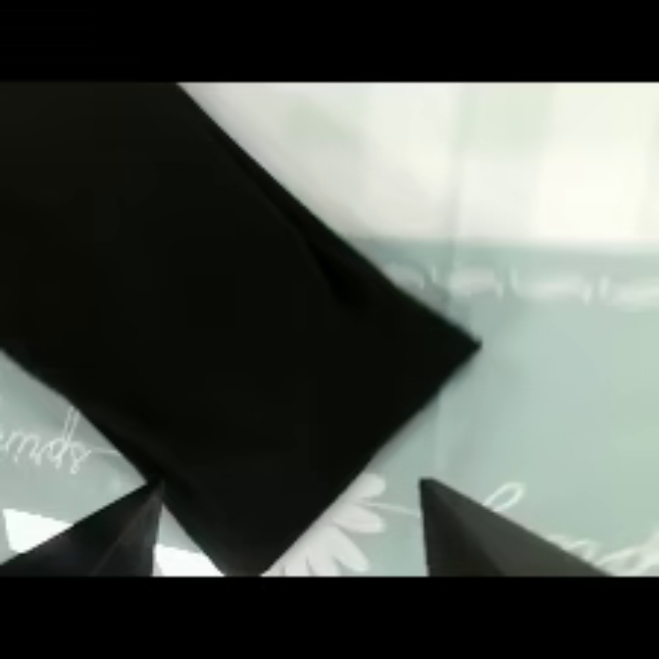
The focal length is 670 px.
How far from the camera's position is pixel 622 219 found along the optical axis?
27.5cm

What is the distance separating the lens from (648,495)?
27.7 cm

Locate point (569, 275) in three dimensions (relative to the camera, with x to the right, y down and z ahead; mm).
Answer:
(118, -38, 282)

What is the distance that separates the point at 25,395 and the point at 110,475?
0.225ft

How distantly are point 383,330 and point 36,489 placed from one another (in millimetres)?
233

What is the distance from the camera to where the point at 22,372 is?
384 mm

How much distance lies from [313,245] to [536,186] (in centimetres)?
10.2

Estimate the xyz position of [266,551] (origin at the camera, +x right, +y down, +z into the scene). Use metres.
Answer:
(-0.010, 0.097, 0.354)

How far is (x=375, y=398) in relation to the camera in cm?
32.2

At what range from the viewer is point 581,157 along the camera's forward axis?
0.918 feet

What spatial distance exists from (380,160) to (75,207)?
0.525ft

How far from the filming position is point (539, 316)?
0.290 m

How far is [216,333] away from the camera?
0.338m

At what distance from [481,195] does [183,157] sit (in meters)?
0.143

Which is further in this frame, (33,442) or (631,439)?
(33,442)

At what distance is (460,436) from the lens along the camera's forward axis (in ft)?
1.021

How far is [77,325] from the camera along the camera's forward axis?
0.362 metres

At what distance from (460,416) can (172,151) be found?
189mm

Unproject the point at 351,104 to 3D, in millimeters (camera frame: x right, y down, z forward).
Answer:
(30, -122, 314)
